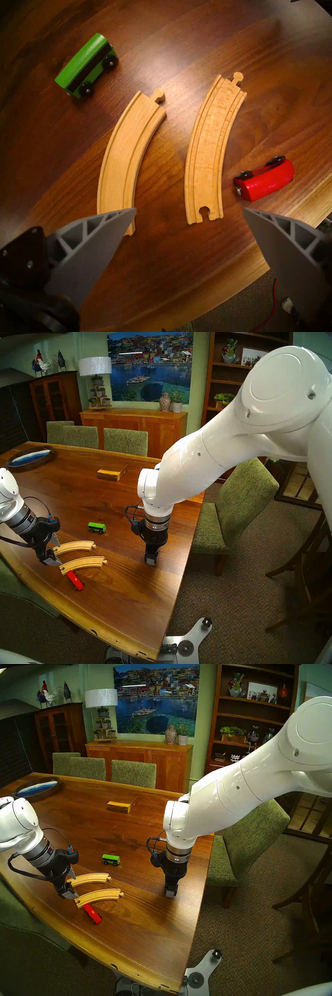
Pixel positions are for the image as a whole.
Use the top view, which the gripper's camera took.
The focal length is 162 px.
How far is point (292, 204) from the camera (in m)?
0.187
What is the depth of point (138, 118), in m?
0.173
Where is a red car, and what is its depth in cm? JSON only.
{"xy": [265, 183], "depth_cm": 15.0}
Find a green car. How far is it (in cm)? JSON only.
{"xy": [86, 66], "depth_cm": 15.3}
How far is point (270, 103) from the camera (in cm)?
18.8
